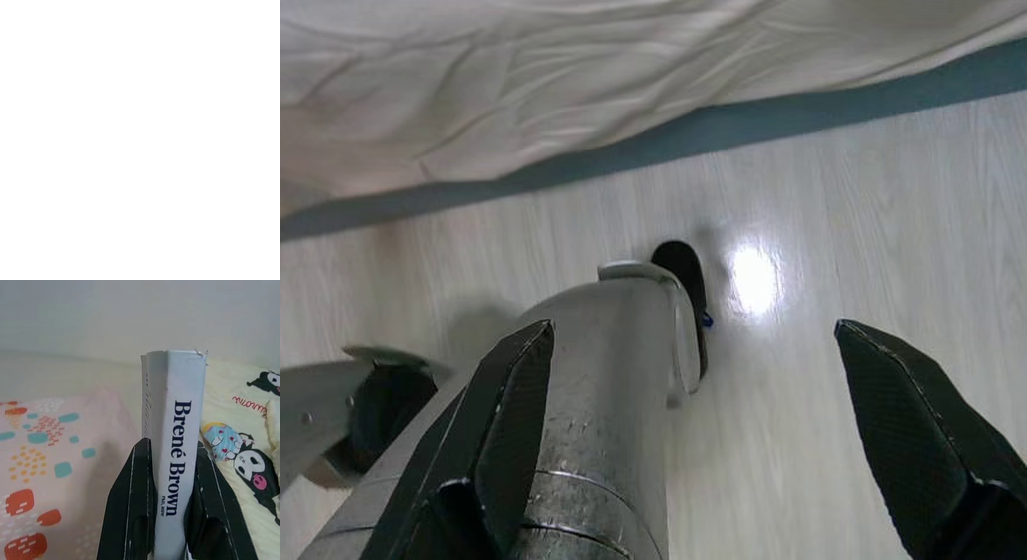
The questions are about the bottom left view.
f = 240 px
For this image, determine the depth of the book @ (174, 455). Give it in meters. Maybe 0.068 m.
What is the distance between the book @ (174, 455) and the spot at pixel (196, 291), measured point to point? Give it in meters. They're about 0.833 m apart.
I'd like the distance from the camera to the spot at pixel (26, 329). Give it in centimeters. Estimated at 83.3 cm.
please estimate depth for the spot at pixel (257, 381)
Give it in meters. About 0.874 m.
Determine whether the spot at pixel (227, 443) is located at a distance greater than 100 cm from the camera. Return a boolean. false
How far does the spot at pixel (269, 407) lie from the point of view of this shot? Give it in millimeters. It's 783 mm away.
